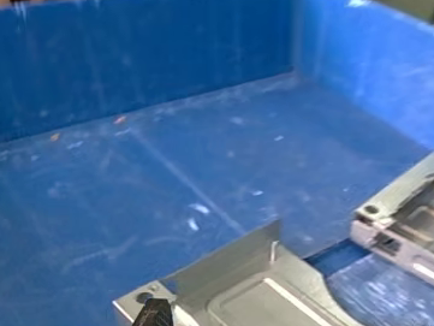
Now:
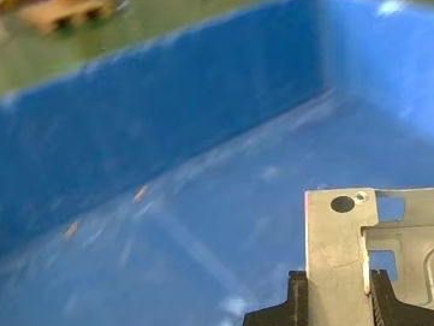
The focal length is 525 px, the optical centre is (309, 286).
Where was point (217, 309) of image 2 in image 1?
[185, 210]
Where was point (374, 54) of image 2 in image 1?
[337, 41]
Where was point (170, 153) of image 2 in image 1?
[151, 90]
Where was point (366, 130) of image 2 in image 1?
[322, 104]
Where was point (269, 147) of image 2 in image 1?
[239, 103]
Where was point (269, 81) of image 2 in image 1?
[245, 48]
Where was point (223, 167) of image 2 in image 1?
[196, 111]
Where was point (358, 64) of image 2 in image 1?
[323, 48]
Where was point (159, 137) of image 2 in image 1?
[144, 73]
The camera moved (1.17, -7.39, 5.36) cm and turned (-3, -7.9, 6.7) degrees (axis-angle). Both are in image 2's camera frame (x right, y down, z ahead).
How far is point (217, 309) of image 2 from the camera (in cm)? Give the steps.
Match in image 1: (185, 210)
Lens distortion: small
With the camera's turn undone = (185, 210) rotated by (3, 7.9, -6.7) degrees = (249, 194)
Shift in y = 194 - 309 = -115 px
Pixels from centre = 194 - 286 = -92 px
Depth = (focal length * move down - pixels from centre * move ahead) / shift = (525 * (-7.39) - (-92) * 5.36) / (-115) = (-3879.75 - (-493.12)) / (-115) = -3386.63 / (-115) = 29.4 cm
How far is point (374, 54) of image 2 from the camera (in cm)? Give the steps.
Match in image 1: (337, 41)
Lens distortion: small
With the camera's turn undone = (337, 41) rotated by (3, 7.9, -6.7) degrees = (380, -3)
Shift in y = -3 - 54 = -57 px
Pixels from centre = -3 - 286 = -289 px
Depth = (focal length * move down - pixels from centre * move ahead) / shift = (525 * (-7.39) - (-289) * 5.36) / (-57) = (-3879.75 - (-1549.04)) / (-57) = -2330.71 / (-57) = 40.9 cm
